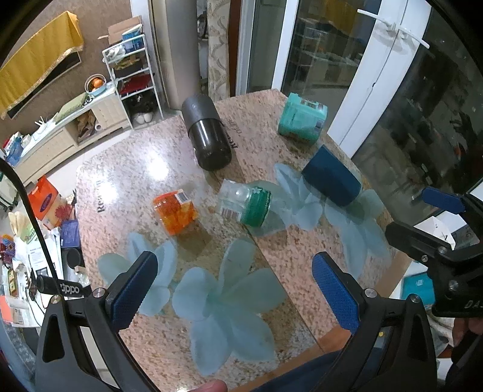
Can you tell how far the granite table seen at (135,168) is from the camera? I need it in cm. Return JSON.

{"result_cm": 35.9}

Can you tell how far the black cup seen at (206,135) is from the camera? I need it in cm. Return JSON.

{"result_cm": 31.7}

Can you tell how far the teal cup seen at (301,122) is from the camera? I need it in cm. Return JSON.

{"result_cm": 34.5}

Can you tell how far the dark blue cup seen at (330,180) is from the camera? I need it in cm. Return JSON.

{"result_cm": 31.2}

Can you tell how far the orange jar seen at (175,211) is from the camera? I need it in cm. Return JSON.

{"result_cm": 25.9}

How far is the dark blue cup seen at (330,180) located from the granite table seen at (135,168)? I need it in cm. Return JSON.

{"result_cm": 39.9}

